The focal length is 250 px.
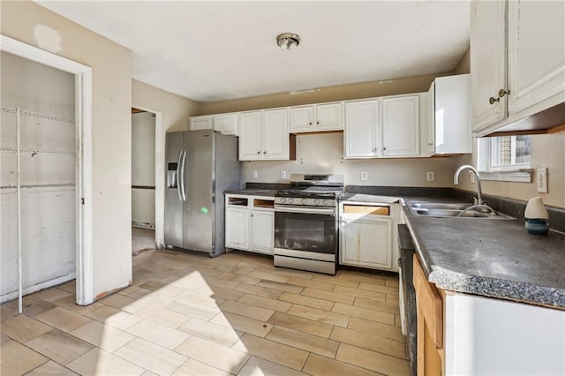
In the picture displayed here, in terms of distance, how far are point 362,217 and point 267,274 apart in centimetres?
130

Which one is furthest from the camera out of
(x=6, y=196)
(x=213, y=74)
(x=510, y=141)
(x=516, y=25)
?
(x=213, y=74)

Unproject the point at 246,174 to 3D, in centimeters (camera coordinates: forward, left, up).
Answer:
(422, 59, 23)

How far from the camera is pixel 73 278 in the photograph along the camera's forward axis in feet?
9.39

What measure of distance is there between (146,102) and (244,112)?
1374 millimetres

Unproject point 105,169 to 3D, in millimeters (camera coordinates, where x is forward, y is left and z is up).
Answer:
(2422, 1684, 181)

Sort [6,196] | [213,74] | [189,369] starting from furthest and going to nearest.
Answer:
[213,74]
[6,196]
[189,369]

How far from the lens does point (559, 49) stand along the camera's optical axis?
69cm

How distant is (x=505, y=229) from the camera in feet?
3.96

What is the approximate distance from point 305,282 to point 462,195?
188 cm

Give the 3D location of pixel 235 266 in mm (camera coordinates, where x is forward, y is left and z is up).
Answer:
(3262, 605, -1001)

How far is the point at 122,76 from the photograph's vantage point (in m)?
2.54

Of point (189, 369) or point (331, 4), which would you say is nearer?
point (189, 369)

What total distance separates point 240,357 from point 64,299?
1916mm

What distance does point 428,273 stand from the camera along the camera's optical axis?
73 cm

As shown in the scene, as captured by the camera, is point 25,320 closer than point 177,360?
No

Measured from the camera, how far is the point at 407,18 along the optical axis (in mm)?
2064

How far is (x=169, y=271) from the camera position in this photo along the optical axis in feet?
10.00

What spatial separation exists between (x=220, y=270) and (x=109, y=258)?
1.16 m

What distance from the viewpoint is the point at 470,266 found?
0.70 metres

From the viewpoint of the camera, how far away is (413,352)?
50.6 inches

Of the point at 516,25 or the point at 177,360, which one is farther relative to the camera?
the point at 177,360

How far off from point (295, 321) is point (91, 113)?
252cm
